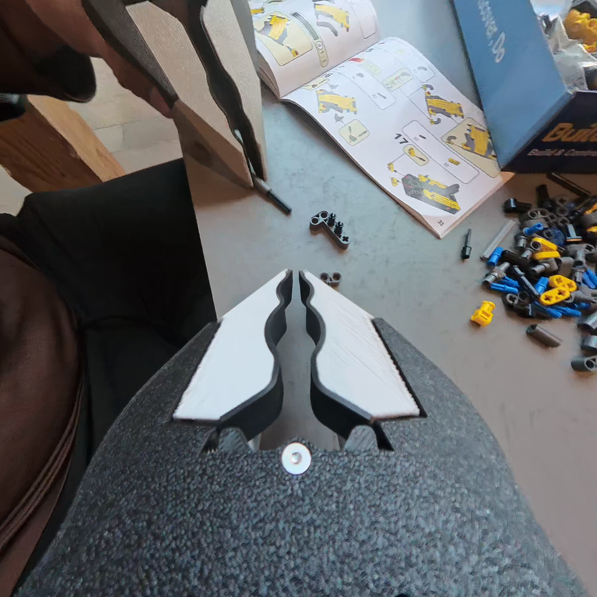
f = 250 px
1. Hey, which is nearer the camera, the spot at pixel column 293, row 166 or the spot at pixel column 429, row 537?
Looks like the spot at pixel column 429, row 537.
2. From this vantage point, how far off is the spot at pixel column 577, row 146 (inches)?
Estimated at 6.9 inches.
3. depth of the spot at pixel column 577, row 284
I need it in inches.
Estimated at 6.4 inches.
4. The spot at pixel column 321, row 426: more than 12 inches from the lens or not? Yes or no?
No
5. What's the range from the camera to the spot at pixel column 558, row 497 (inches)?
About 5.2 inches from the camera.
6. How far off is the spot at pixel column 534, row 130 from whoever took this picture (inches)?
6.6 inches or so.
